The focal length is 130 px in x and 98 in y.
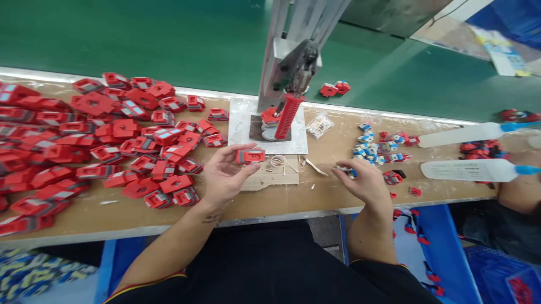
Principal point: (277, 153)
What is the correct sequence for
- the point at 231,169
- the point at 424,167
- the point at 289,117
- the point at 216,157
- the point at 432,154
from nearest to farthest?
the point at 289,117 → the point at 216,157 → the point at 231,169 → the point at 424,167 → the point at 432,154

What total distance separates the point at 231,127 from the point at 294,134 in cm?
16.0

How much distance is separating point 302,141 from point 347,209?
0.278 m

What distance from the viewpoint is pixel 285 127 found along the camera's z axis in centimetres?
19.0

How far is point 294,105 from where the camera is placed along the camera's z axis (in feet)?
0.525

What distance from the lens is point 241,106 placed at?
338mm

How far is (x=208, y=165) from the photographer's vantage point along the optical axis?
20.6cm

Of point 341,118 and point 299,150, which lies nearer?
point 299,150

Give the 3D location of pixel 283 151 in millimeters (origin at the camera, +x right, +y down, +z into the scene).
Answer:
(14, -5, 331)

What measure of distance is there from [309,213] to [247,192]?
0.552ft

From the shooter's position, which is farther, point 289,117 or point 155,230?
point 155,230

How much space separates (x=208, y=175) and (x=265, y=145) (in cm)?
16.0

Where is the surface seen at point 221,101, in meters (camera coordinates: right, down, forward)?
(-0.146, -0.177, 0.343)

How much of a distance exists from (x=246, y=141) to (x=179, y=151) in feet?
0.436

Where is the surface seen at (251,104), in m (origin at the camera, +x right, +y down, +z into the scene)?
(-0.068, -0.167, 0.345)

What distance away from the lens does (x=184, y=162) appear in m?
0.269

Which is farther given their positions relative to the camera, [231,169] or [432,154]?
[432,154]

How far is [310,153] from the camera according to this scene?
373mm

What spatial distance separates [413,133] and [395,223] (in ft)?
1.841

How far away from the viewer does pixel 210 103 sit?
1.112 feet

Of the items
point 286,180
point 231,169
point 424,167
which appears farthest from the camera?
point 424,167

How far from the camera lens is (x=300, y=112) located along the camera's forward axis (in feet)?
1.223

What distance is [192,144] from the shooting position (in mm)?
278
